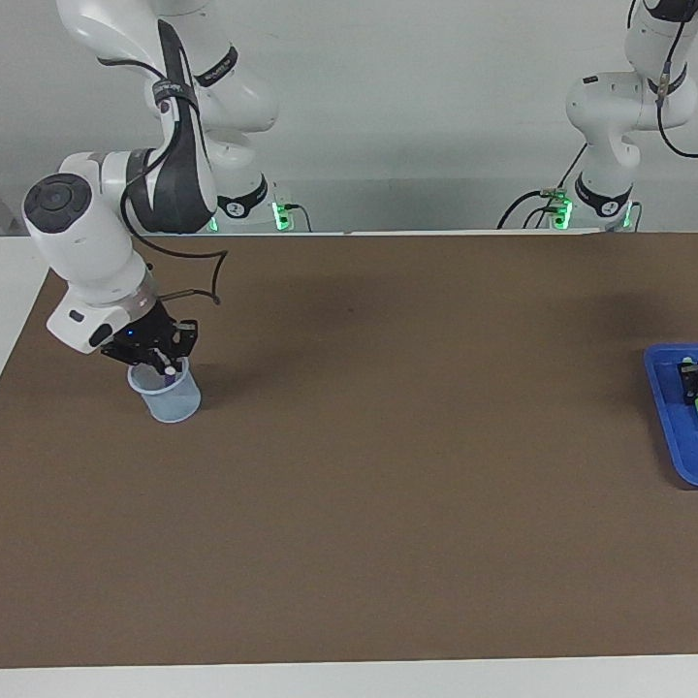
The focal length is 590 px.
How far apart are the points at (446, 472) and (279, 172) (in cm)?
128.0
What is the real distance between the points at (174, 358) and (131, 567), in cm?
30.3
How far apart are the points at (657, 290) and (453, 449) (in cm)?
53.3
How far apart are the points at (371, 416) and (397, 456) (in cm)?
8.5
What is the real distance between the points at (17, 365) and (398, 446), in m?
0.68
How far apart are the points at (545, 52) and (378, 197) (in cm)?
66.9
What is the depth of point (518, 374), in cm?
104.7
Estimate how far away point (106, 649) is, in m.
0.79
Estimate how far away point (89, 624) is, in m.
0.80
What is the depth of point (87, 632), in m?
0.80
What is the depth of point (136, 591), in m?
0.83
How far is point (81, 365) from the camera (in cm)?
104.2
